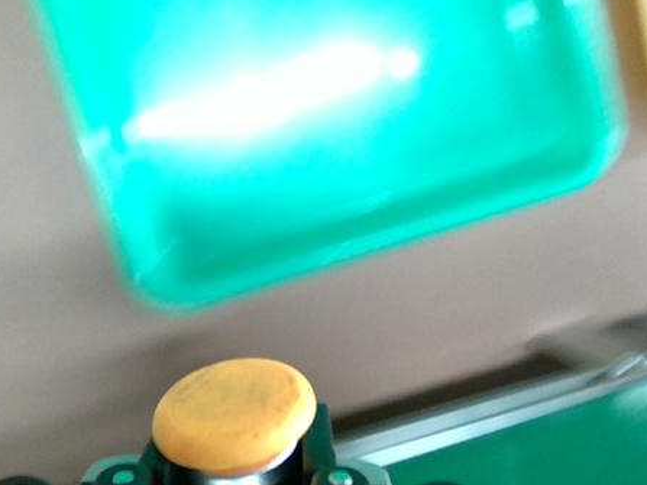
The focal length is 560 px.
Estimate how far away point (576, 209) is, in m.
0.305
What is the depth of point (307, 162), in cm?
28.8
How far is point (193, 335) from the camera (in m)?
0.293
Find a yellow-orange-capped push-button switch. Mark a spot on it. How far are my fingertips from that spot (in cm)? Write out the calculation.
Where the fingertips would meet: pixel (250, 437), depth ≈ 16.4 cm
Yellow-orange-capped push-button switch: pixel (236, 413), depth ≈ 13.0 cm
Forward = object depth - fingertip depth = 13.0 - 16.4 = -3.4 cm
Right of the fingertips ≈ -0.1 cm
Down from the fingertips ≈ -1.8 cm
Total distance = sqrt(forward^2 + right^2 + down^2) = sqrt((-3.4)^2 + (-0.1)^2 + (-1.8)^2) = 3.8 cm
